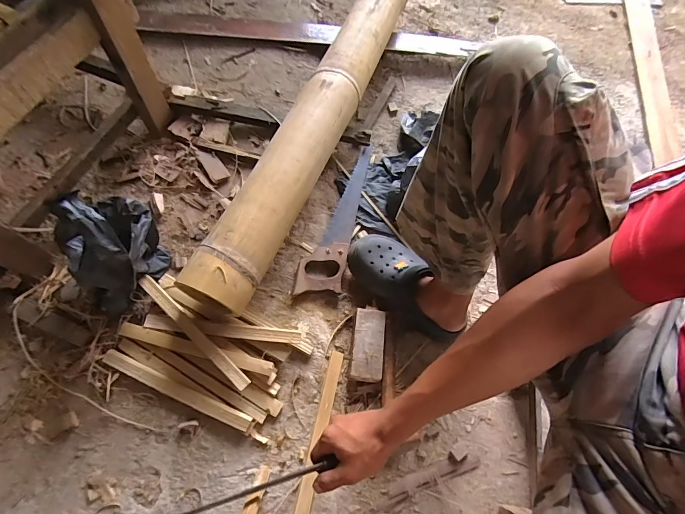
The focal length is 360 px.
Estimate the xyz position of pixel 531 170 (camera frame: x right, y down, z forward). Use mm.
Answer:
(194, -88, 373)

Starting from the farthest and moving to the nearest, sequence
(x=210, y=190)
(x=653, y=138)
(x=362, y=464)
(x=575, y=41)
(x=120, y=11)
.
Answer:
1. (x=575, y=41)
2. (x=653, y=138)
3. (x=210, y=190)
4. (x=120, y=11)
5. (x=362, y=464)

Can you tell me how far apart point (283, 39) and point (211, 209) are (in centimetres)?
50.0

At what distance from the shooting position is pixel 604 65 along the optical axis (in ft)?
3.71

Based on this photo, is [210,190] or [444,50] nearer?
[210,190]

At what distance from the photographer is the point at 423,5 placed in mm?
1144

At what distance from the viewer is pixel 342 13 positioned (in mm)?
1072

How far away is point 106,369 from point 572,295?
0.69 meters

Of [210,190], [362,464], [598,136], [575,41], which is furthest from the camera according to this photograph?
[575,41]

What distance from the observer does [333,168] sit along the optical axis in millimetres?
856

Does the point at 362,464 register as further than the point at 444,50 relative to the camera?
No

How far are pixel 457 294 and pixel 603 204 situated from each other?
0.994 feet

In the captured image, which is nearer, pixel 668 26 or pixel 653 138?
pixel 653 138

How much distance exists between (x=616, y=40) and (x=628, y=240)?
1.31m

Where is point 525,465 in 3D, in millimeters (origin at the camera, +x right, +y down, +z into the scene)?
(330, 374, 656)

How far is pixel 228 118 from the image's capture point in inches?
33.07

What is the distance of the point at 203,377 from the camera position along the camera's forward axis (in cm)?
63.6

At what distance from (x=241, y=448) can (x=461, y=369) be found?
0.42m

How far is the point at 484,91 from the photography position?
0.36 m

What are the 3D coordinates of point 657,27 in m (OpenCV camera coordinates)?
(1.089, -0.794, 1.259)

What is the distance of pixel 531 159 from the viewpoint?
1.218 feet

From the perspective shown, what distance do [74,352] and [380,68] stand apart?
958mm

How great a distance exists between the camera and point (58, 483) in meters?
0.57
